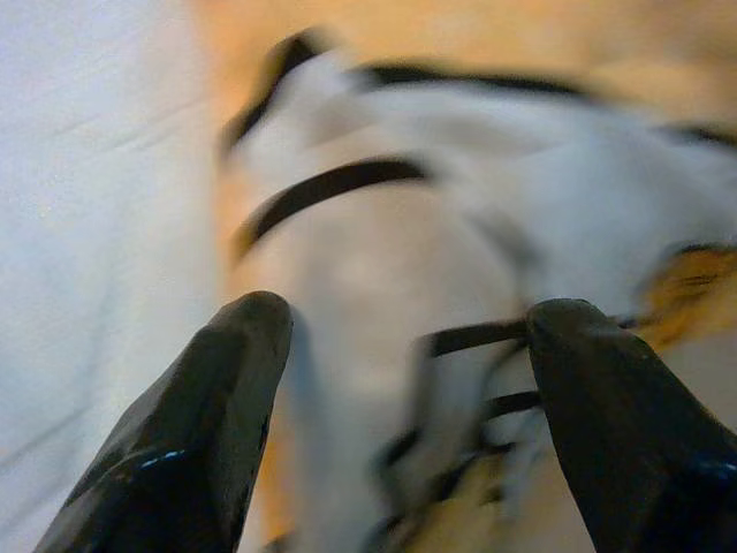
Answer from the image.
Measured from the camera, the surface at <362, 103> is 4 in away.
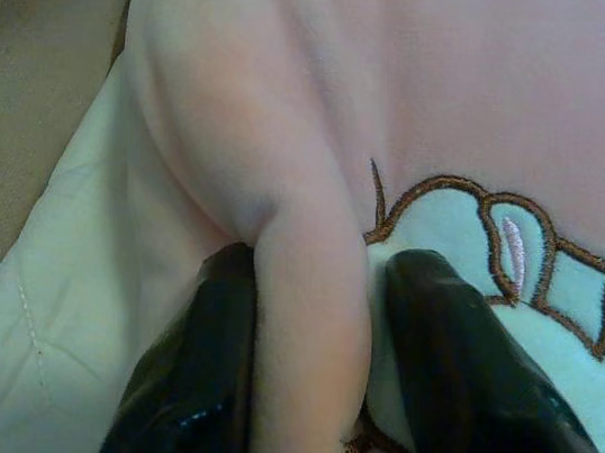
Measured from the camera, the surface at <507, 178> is 4 in away.
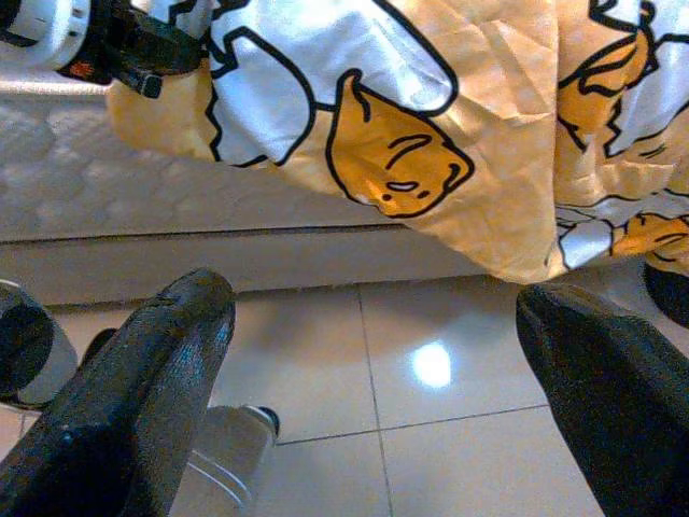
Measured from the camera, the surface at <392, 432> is 29 in away.
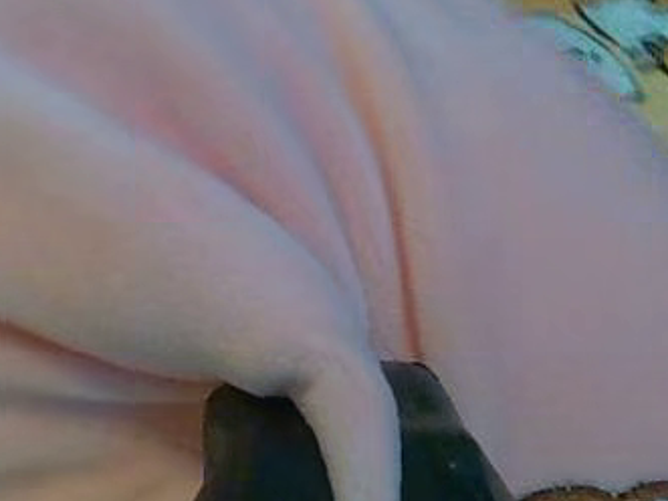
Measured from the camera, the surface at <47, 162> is 4 in away.
